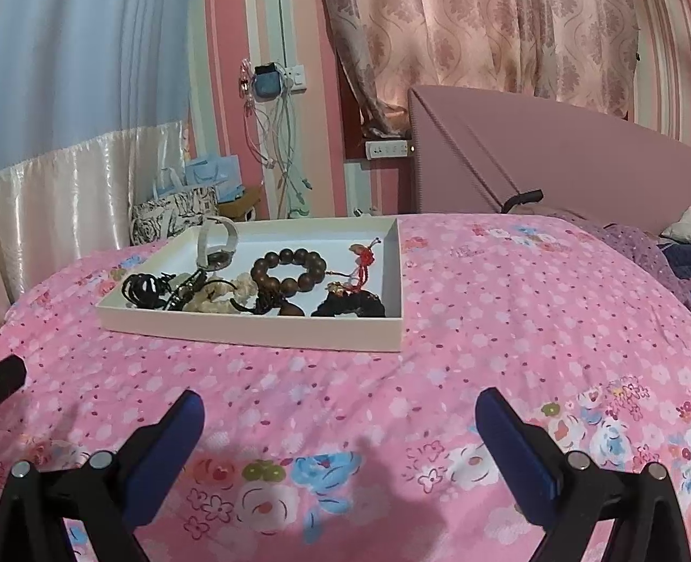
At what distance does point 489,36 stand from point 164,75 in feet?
3.703

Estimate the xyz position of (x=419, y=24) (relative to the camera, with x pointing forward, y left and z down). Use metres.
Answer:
(0.839, -0.250, -0.855)

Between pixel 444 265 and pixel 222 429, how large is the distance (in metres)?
0.296

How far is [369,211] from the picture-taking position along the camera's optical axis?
3.953 feet

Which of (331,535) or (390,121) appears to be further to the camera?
(390,121)

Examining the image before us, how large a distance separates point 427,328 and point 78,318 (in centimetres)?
41.9

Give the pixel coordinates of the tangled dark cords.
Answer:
[149, 287]

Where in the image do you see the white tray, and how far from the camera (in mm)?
(251, 329), 271 mm

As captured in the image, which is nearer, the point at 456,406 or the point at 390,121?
the point at 456,406

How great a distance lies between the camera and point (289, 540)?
5.17 inches

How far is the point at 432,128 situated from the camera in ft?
3.182

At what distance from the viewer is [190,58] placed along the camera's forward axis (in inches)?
35.14

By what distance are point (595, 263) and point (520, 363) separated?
266mm

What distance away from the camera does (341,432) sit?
19.6 centimetres

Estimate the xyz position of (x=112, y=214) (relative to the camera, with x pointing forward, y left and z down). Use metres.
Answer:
(0.585, 0.507, -0.150)

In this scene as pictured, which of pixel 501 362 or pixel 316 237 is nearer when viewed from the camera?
pixel 501 362

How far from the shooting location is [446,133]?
97.5 centimetres

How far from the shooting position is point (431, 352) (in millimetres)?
257

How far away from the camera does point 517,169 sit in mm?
1010
